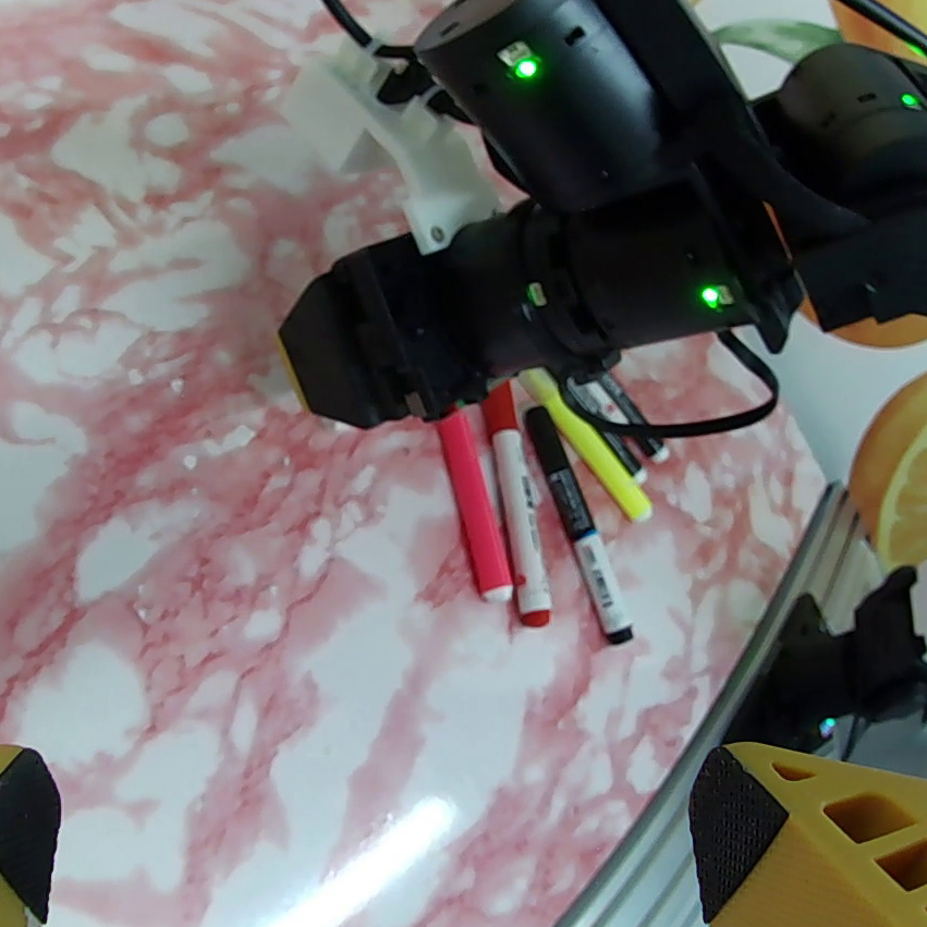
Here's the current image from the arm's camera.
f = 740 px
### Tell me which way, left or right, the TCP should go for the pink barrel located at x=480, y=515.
From what I can see, right.

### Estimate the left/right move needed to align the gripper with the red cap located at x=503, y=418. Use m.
Approximately 0.092 metres right.

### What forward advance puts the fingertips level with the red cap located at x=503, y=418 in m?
0.298 metres forward.

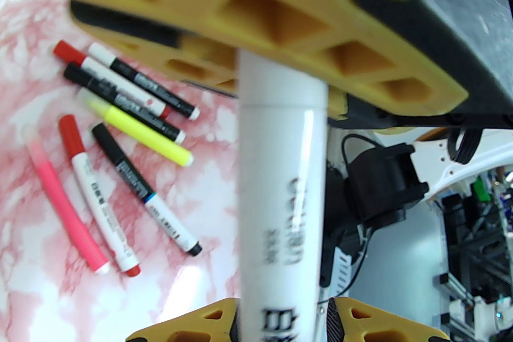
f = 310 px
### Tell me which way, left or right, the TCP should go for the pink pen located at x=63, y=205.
From what I can see, left.

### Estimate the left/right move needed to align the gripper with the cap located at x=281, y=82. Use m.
Approximately 0.004 metres right.

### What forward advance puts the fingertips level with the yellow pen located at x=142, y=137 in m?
0.189 metres forward.

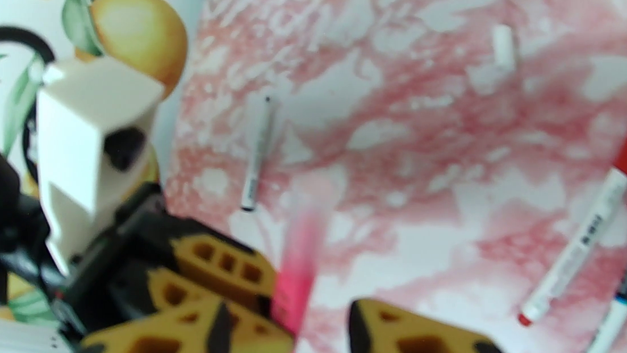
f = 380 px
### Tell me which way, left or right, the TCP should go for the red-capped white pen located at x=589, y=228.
From what I can see, right.

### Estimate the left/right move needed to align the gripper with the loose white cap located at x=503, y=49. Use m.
Approximately 0.145 metres right.

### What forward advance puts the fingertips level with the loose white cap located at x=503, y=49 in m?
0.168 metres forward.

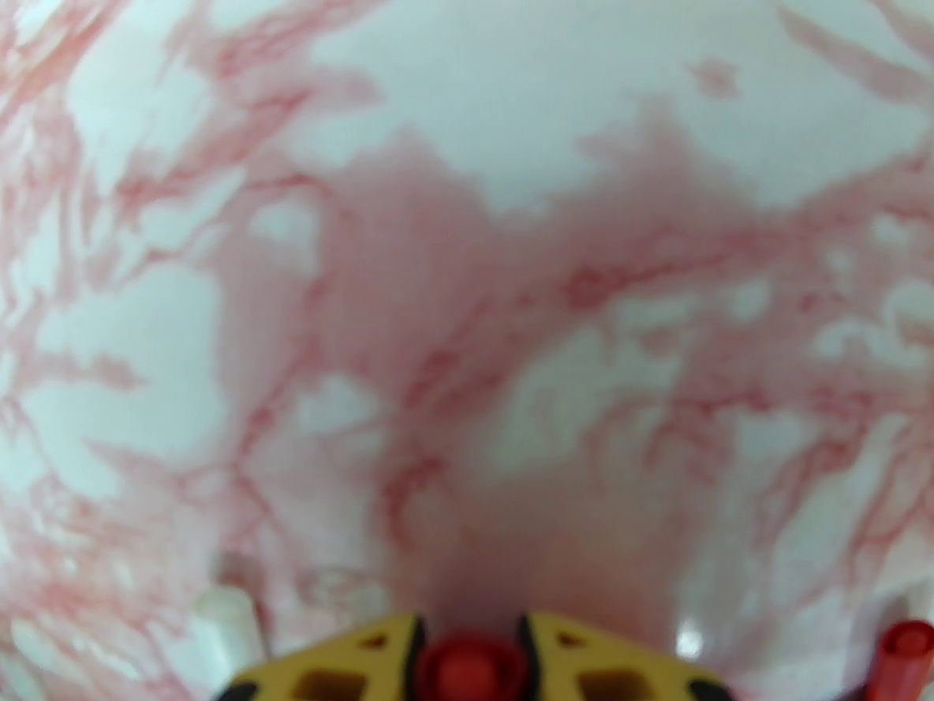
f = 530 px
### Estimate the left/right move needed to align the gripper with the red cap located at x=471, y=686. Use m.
Approximately 0.003 metres left.

